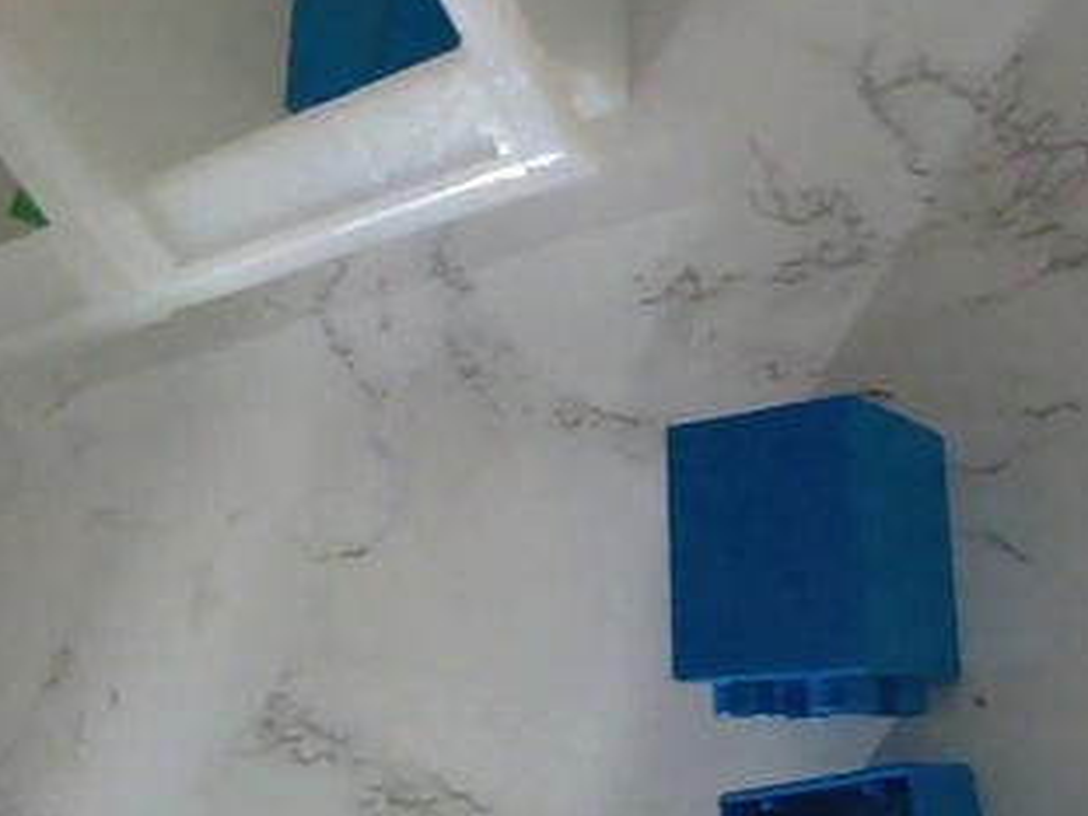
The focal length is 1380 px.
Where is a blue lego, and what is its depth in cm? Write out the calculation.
Location: (809, 541)
Opposite edges: (807, 405), (818, 716)
Span in pixels = √((818 - 807)² + (716 - 405)²) = 311 px
Actual span ≈ 4.3 cm
Depth = focal length × actual span / span in pixels = 1380 × 4.3 / 311 = 19.1 cm
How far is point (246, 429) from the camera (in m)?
0.322
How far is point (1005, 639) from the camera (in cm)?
20.2
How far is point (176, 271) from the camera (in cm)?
29.2
